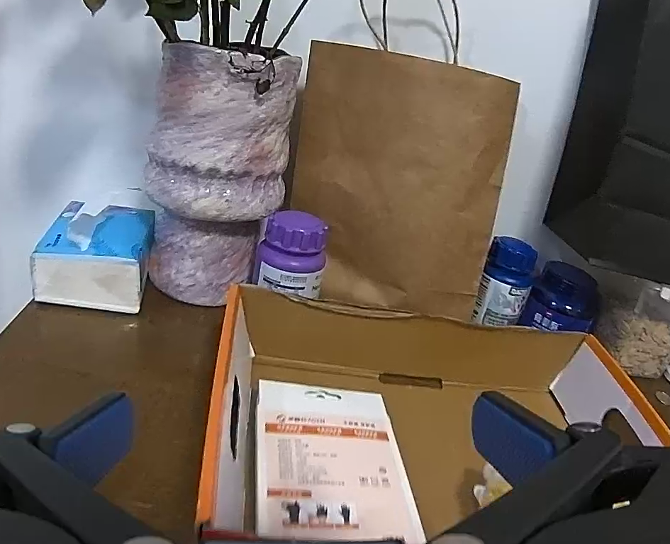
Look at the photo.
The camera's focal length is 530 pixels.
<question>Which is nearer to us in this shot, point (44, 273) or point (30, 405)?
(A) point (44, 273) (B) point (30, 405)</question>
<answer>B</answer>
<question>I want to know how far point (654, 220) is from the camera.
(A) 452 millimetres (B) 787 millimetres</question>
<answer>A</answer>
<question>Please compare point (347, 264) and point (247, 520) and say which is nearer to the camera.
(A) point (347, 264) (B) point (247, 520)</question>
<answer>B</answer>
